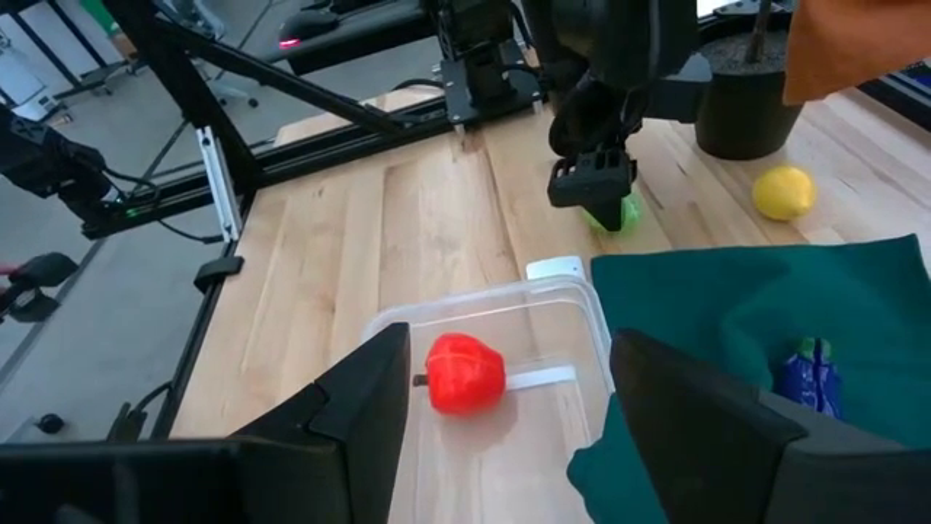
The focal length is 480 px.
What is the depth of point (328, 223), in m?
0.579
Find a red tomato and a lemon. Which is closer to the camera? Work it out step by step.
Red tomato: at (463, 363), depth ≈ 32.5 cm
Lemon: at (783, 188), depth ≈ 38.0 cm
Compare the depths: 32.5 < 38.0
Closer to the camera: red tomato
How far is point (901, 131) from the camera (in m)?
0.434
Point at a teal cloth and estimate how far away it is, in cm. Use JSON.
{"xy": [729, 303], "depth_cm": 35.4}
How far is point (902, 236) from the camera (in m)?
0.340
